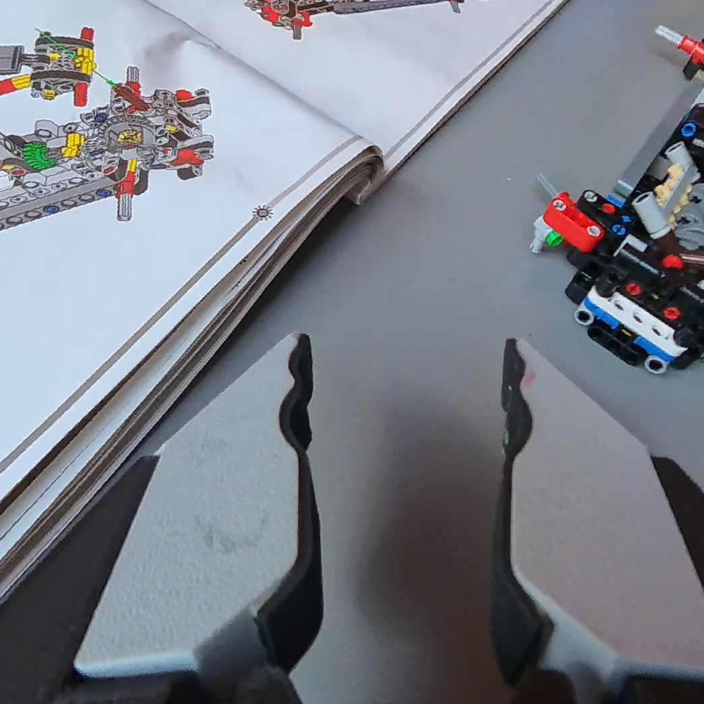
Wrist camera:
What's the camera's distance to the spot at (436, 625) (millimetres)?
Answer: Estimated at 148 millimetres.
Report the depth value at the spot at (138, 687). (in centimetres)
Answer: Estimated at 6.1 centimetres.
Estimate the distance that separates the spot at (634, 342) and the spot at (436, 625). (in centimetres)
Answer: Best guess: 12.5 centimetres.
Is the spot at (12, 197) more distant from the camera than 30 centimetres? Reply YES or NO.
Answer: NO.
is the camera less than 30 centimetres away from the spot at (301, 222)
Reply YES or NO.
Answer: YES.
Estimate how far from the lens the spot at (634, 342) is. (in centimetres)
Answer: Close to 19.4 centimetres.
